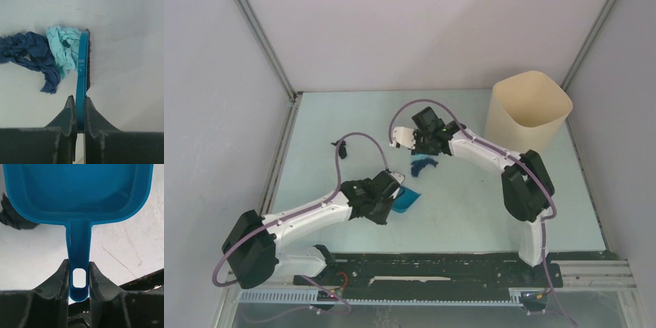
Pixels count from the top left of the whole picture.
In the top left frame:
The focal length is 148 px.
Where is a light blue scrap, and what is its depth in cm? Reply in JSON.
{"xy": [64, 48], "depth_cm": 19.5}
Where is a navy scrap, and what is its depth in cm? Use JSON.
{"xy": [28, 54], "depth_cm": 19.3}
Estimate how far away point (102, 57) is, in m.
0.26
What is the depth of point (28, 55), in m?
0.19
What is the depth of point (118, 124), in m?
0.36
